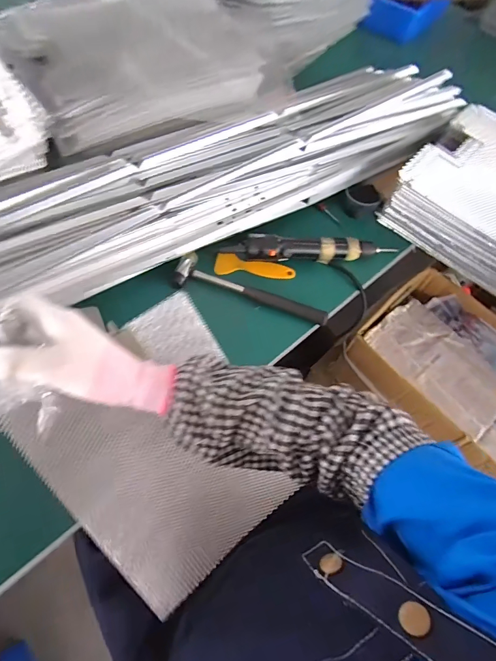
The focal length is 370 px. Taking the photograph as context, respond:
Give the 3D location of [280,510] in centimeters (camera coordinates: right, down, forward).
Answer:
(4.7, 25.6, 53.0)

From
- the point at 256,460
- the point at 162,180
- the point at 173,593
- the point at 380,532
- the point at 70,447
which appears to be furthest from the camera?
the point at 162,180

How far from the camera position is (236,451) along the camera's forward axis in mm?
379

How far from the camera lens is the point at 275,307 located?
59.2 cm

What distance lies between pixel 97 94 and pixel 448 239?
0.578 m

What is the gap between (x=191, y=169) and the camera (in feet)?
1.843

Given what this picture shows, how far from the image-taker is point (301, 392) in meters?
0.361

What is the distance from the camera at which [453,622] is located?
0.192 m

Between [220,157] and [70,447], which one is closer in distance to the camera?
[70,447]

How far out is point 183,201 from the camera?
55.2 cm

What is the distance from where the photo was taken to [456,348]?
74.3 cm

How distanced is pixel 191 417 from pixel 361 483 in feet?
0.516

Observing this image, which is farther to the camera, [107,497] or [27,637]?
[27,637]

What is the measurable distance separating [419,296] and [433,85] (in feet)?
1.277

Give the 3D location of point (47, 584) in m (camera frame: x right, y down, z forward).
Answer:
(-0.534, 0.676, 0.988)

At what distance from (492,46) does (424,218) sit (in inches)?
28.12

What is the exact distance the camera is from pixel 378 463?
1.000 ft

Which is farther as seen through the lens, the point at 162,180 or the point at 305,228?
the point at 305,228

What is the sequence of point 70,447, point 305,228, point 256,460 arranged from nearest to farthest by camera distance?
point 256,460 → point 70,447 → point 305,228

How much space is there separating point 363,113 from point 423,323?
41.5 centimetres

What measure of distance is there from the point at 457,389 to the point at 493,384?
0.082 metres

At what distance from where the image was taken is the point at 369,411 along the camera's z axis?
1.098ft

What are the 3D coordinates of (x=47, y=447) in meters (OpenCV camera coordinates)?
(-0.225, 0.132, 0.417)
